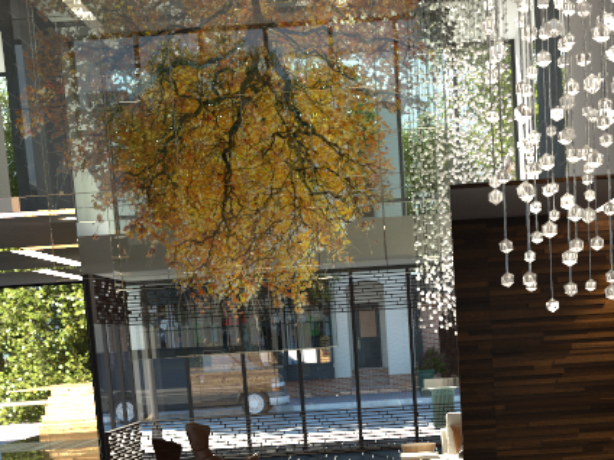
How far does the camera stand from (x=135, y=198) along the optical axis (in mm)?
8869

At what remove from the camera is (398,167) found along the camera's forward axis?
877 cm

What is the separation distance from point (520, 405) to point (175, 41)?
17.6 feet

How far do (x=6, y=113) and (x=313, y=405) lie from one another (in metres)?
2.95

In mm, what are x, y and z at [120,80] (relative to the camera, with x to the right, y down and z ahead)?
(-1225, -941, 8946)

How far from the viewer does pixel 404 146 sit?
8.77 m

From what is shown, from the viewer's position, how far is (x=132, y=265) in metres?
8.84

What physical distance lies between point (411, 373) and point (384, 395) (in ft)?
0.88

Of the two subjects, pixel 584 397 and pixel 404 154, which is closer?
pixel 404 154

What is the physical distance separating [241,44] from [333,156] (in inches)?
37.1

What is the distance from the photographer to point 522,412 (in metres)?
12.3

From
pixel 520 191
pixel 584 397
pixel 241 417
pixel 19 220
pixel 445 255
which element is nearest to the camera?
pixel 520 191

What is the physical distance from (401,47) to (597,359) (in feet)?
15.7

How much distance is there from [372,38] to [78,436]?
455 inches

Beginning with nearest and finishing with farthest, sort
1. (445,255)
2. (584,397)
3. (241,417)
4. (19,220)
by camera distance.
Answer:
1. (445,255)
2. (241,417)
3. (19,220)
4. (584,397)

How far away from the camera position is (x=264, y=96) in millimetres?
8869

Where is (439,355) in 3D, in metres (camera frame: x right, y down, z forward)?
(1.00, 0.93, 9.55)

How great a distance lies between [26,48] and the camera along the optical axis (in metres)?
9.00

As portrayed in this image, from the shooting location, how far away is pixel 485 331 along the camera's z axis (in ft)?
40.8

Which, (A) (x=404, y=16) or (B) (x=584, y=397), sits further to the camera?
(B) (x=584, y=397)

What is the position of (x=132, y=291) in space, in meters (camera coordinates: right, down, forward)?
(-1.19, 0.43, 8.82)

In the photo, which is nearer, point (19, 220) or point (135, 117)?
point (135, 117)

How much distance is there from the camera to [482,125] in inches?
381
